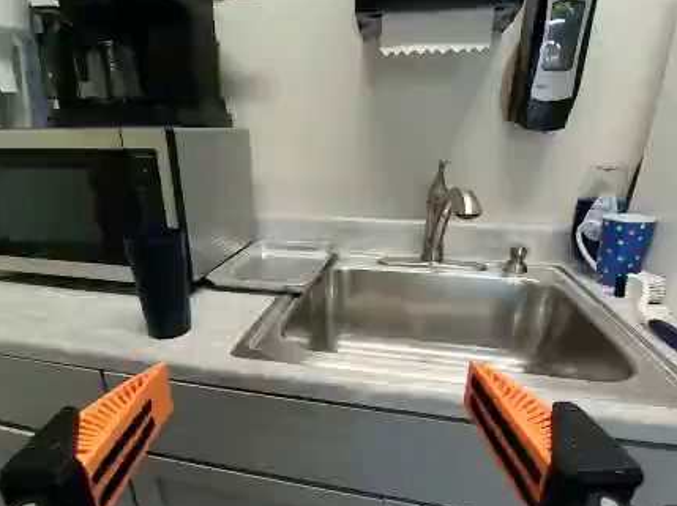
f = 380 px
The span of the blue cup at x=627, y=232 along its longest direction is 12.7 centimetres.
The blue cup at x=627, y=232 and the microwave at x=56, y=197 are 112.7 centimetres apart.
